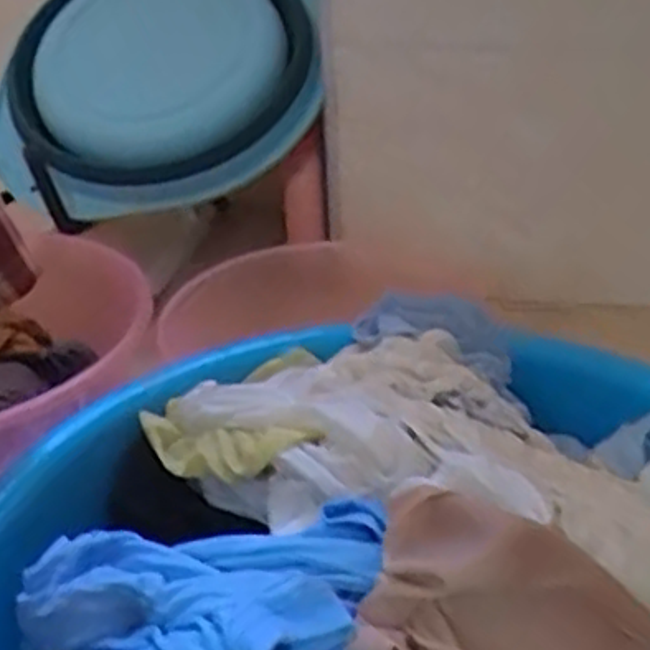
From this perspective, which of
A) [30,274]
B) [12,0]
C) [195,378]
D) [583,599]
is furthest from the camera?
[12,0]

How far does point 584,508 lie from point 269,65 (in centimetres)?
66.3

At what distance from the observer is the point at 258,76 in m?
1.01

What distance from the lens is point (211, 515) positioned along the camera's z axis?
58.6 centimetres

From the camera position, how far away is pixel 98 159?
1.00 metres

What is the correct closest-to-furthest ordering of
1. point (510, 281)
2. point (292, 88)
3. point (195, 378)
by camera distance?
1. point (195, 378)
2. point (292, 88)
3. point (510, 281)

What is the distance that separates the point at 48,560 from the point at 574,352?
0.37m

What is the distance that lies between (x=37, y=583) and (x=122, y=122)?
0.65 metres

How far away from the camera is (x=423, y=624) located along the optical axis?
438mm

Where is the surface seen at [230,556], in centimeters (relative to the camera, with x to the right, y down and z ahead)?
(-4.6, 11.4, 46.9)

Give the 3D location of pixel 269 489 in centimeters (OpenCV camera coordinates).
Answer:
(-3.2, 9.4, 54.8)

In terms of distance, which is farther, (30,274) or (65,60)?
(65,60)

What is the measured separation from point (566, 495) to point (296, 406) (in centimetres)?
17.1

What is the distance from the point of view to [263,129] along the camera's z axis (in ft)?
3.20

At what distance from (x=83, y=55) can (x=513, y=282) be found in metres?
0.55

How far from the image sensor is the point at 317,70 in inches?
38.39

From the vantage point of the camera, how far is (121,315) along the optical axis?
2.881ft

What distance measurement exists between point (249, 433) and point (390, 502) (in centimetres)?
11.7

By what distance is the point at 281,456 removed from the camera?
21.28 inches

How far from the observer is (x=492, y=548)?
42.6cm

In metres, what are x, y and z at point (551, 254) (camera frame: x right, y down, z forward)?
(0.249, -0.077, 1.043)

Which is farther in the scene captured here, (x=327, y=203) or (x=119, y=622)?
(x=327, y=203)
